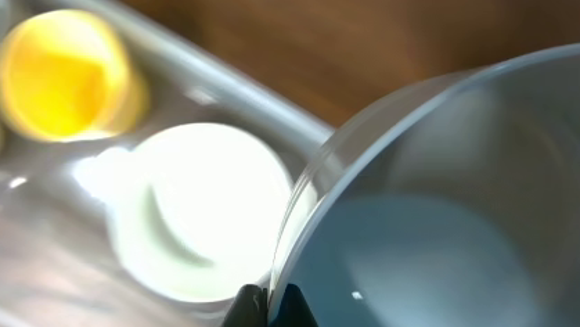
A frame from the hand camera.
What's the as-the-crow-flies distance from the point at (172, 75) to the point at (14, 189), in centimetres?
15.2 centimetres
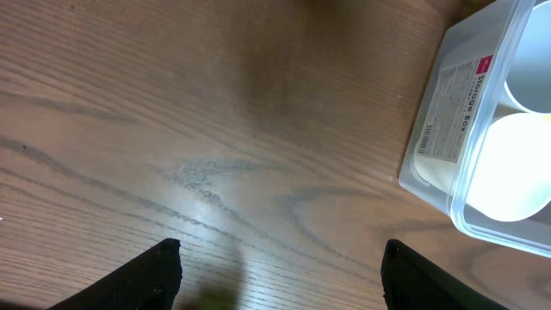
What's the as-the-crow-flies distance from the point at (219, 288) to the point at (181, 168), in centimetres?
12.7 centimetres
